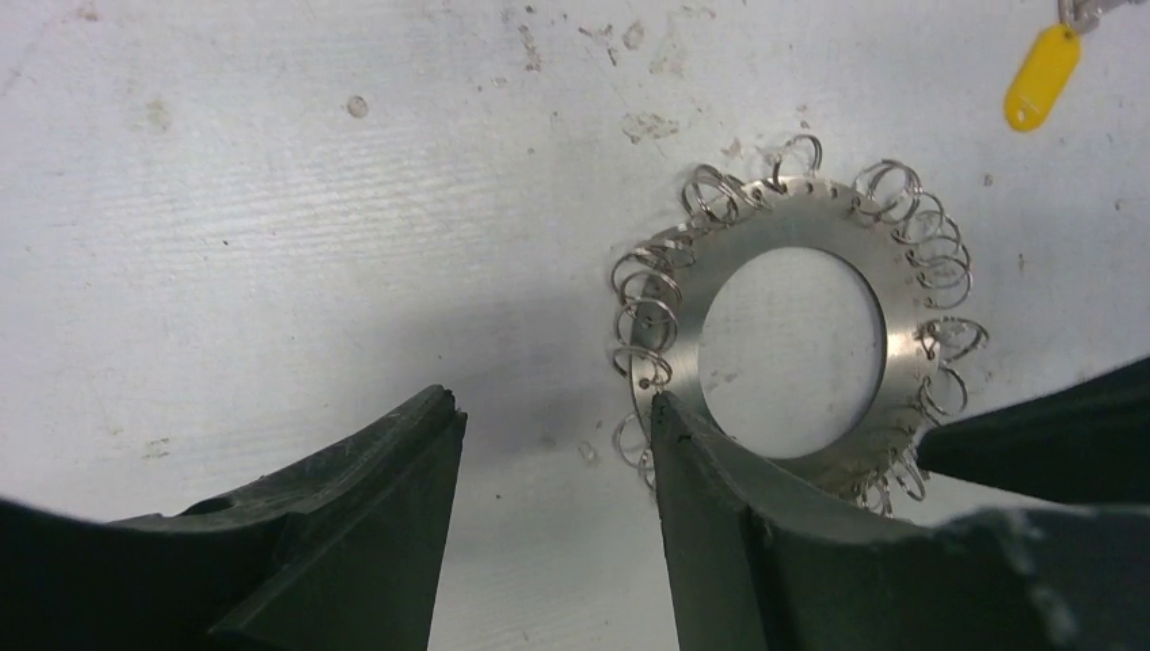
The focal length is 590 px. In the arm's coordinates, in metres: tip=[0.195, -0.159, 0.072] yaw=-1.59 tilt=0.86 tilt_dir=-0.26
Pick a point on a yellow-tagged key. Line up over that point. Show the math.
Yellow-tagged key: at (1051, 60)
Where the gripper would land: (511, 369)
Offset right in the picture ~ 0.235 m
Offset up in the picture ~ 0.132 m
Picture right, in the arm's axes = (cos(yaw), sin(yaw)) = (cos(-1.59), sin(-1.59)) = (-0.019, -1.000)
Picture up, in the arm's axes = (-sin(yaw), cos(yaw)) = (1.000, -0.019)
Move = offset right * picture right + offset up * picture up = 0.235 * (-0.019, -1.000) + 0.132 * (1.000, -0.019) = (0.128, -0.238) m
New position = tip + move = (0.195, -0.159) + (0.128, -0.238) = (0.323, -0.397) m
Distance to move = sqrt(0.128**2 + (-0.238)**2) = 0.270 m
Lined up to begin with (within 0.02 m)? 0.270 >= 0.02, so no
